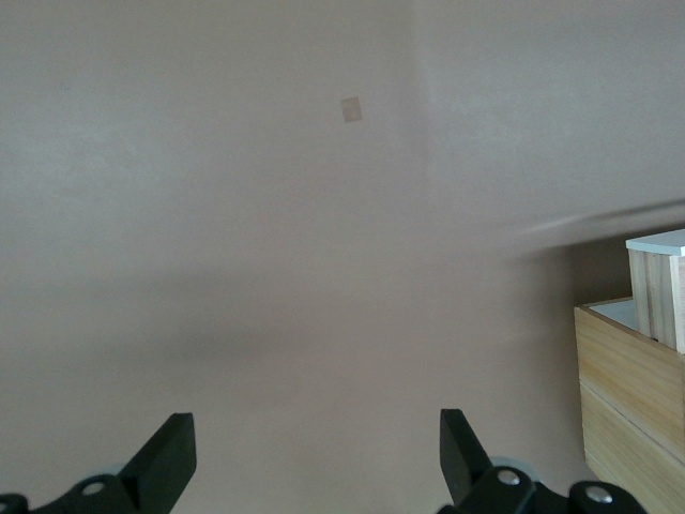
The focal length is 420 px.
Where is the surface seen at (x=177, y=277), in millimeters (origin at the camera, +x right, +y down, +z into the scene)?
(-236, 23, 578)

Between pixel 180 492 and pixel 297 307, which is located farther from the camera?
pixel 297 307

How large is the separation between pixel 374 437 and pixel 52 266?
0.52 metres

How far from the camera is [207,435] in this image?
623mm

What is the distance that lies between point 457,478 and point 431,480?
1.940 feet

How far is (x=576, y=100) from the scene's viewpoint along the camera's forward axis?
53.6 centimetres

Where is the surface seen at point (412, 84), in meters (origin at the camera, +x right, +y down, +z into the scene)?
(0.086, -0.229, 0.532)

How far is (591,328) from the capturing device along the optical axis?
0.55 metres

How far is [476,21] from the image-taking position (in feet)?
1.70

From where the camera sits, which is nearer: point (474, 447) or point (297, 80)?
point (474, 447)

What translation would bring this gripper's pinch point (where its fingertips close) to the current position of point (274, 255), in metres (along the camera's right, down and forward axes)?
(-0.088, -0.071, 0.408)

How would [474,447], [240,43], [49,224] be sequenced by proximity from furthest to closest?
[49,224], [240,43], [474,447]

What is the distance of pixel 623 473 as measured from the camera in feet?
1.70

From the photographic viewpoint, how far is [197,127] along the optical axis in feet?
1.77

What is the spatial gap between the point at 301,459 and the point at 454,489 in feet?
1.85

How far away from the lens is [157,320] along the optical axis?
589 millimetres

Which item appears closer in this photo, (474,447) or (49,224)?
(474,447)

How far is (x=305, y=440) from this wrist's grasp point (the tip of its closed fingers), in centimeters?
50.8

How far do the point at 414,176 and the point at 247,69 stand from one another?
0.26 m

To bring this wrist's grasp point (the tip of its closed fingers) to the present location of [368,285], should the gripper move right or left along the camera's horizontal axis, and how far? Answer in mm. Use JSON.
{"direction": "right", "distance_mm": 42}

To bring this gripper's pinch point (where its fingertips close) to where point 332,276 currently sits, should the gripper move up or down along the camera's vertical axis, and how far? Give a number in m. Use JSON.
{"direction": "up", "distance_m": 0.041}

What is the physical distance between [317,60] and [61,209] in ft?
1.31

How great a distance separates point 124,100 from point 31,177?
167 millimetres

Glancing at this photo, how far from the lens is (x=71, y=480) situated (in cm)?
63.6

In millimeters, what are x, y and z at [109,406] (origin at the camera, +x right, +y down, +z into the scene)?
(-353, 216, 614)

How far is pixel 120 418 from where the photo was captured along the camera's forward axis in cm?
61.7

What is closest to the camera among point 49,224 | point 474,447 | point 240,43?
point 474,447
